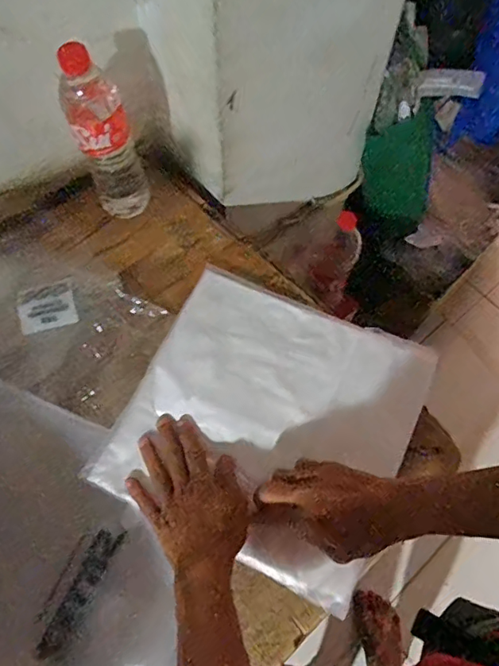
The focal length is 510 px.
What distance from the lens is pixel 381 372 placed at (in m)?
0.56

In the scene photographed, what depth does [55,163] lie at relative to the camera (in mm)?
682

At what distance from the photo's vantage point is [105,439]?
53.7 cm

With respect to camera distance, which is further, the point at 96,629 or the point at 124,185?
the point at 124,185

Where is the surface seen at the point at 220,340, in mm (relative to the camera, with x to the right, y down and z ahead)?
(-34, 9, 585)

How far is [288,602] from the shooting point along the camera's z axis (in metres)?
0.49

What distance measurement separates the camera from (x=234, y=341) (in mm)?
585

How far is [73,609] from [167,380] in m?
0.24

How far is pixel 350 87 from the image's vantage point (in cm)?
80.4

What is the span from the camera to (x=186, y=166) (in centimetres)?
72.9

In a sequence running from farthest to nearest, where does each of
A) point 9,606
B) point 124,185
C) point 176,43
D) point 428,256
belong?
1. point 428,256
2. point 124,185
3. point 176,43
4. point 9,606

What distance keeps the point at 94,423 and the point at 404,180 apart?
98.0 centimetres

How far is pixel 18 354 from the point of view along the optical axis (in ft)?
1.94

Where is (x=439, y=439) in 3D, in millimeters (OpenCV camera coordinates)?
(214, 119, 568)

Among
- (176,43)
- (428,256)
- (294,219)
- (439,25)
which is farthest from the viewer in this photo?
(428,256)

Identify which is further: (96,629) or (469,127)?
(469,127)

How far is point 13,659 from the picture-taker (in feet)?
1.43

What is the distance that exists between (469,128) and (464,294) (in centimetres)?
68.1

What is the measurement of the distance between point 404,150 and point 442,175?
108 mm

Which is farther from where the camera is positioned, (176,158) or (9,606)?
(176,158)

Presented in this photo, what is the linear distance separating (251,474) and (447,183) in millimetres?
934

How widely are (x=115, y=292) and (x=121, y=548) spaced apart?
0.28 metres

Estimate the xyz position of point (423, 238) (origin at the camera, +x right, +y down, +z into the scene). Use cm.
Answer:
(45.3, -24.6, 132.0)
